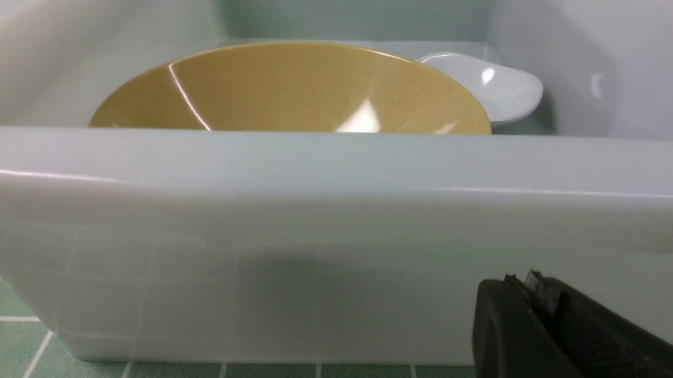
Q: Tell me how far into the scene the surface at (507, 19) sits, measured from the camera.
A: roughly 557 mm
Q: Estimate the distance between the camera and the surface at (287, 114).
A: roughly 368 mm
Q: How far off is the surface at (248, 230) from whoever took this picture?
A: roughly 135 mm
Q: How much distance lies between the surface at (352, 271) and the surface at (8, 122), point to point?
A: roughly 180 mm
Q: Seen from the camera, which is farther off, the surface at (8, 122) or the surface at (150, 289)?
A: the surface at (8, 122)
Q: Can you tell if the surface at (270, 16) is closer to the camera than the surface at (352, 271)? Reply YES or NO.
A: NO
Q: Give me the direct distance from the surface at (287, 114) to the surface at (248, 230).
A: roughly 245 mm
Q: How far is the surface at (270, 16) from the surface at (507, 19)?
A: roughly 284 mm
